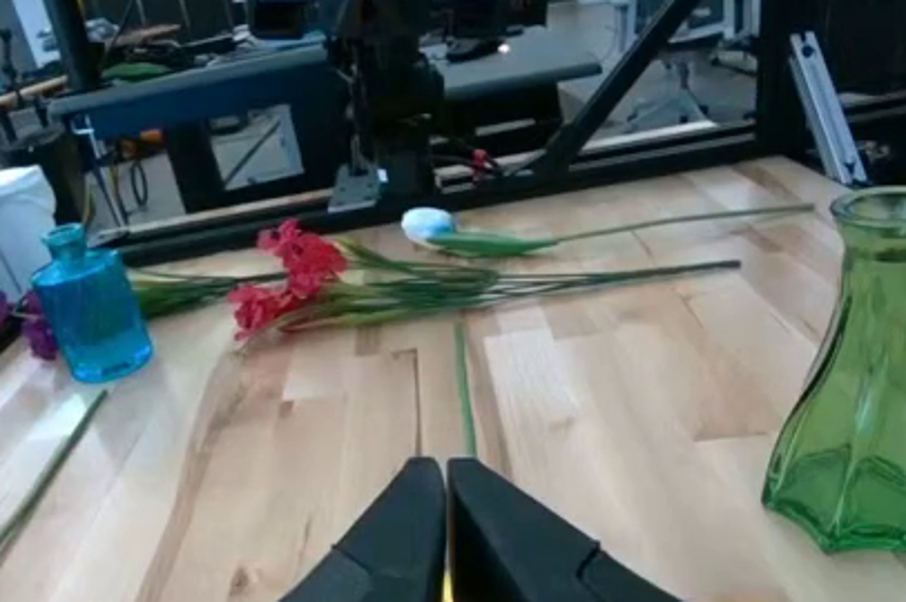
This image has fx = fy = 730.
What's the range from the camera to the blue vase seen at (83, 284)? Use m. 0.506 m from the camera.
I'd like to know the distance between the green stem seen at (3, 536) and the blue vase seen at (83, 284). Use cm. Approximately 19.2 cm.
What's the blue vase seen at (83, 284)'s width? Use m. The blue vase seen at (83, 284): about 0.060 m.
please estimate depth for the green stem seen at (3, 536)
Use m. That's 0.382 m.
